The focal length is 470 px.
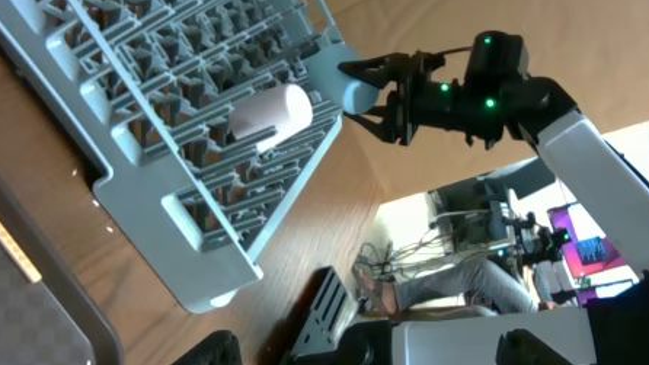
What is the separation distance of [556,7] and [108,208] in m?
0.750

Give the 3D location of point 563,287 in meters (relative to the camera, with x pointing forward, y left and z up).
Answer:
(2.199, -1.173, -0.514)

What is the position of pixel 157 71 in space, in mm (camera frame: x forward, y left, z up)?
(533, 179, 120)

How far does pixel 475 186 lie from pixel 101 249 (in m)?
3.050

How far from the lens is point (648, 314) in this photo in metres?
0.368

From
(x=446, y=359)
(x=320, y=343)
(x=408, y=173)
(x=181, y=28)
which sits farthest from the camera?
(x=408, y=173)

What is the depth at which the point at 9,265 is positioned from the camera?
1.198 ft

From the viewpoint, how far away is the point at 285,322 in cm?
62.3

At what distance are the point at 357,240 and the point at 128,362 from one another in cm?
50.5

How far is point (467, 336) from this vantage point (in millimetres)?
460

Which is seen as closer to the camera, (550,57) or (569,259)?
(550,57)

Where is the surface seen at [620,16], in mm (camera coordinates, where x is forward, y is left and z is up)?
(748, -499, 280)

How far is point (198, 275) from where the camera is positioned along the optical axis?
18.22 inches

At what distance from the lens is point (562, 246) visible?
7.641 ft

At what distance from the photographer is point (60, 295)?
0.388m

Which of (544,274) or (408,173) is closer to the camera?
(408,173)

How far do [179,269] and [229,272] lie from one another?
50mm

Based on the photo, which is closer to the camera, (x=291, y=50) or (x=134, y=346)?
(x=134, y=346)

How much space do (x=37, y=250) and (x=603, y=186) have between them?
0.497m

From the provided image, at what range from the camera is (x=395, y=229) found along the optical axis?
2899mm

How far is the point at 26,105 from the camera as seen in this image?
418mm

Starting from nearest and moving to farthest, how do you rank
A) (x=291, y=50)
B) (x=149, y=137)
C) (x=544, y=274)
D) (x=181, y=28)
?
(x=149, y=137), (x=181, y=28), (x=291, y=50), (x=544, y=274)

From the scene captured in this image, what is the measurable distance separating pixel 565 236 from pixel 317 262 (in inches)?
81.25
